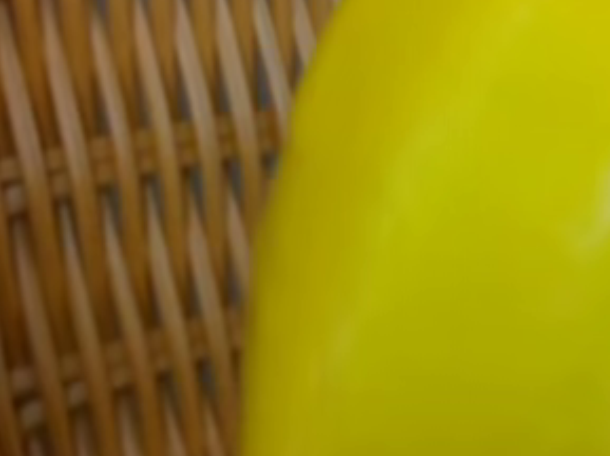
The depth of the point at (24,370) minus the depth of the point at (554,267) comes out to 2.8 inches.
Measured from the camera, the banana seen at (554,237) is 2.8 inches away.
Of the point at (231,47) and the point at (592,254), the shallower in depth is the point at (592,254).
Looking at the point at (64,239) and the point at (566,34), the one further back is the point at (64,239).
The camera sees the point at (397,127) at a depth of 2.9 inches.
